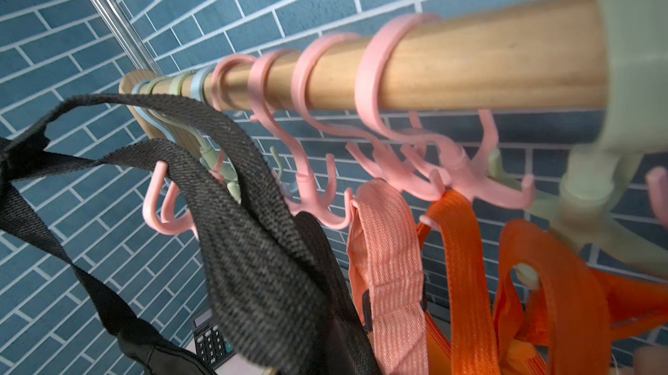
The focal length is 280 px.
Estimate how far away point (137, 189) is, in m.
0.67
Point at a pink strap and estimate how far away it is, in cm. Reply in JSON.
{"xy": [384, 252], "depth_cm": 17.1}
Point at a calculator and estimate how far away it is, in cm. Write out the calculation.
Pixel: (213, 349)
Edge pixels: (194, 314), (221, 363)
Size in pixels = √((221 - 194)² + (363 - 314)²) = 56 px
Actual size ≈ 14.3 cm
Depth = focal length × actual size / size in pixels = 280 × 14.3 / 56 = 71.5 cm
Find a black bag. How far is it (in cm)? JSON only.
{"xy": [317, 356], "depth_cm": 6.9}
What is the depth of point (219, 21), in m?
0.44
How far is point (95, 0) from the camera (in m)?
0.58
